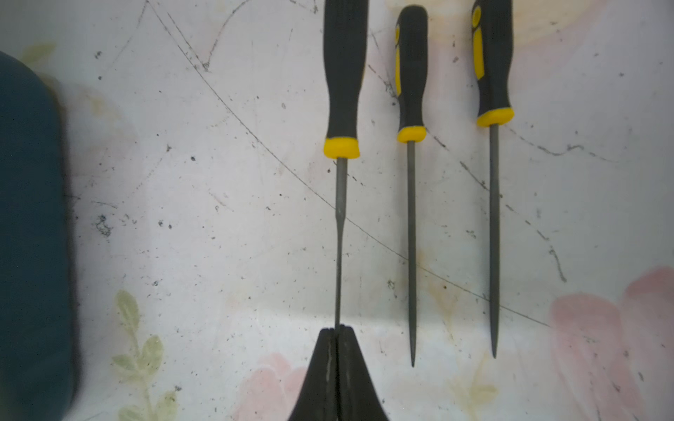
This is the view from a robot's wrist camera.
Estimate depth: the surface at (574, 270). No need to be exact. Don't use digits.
one hundred twenty-six millimetres
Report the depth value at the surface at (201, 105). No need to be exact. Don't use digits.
one hundred forty-three millimetres
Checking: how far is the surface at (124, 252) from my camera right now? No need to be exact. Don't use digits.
one hundred forty-seven millimetres
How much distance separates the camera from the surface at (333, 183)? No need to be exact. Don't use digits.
one hundred thirty-seven millimetres
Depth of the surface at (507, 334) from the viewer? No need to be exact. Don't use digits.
one hundred twenty-nine millimetres
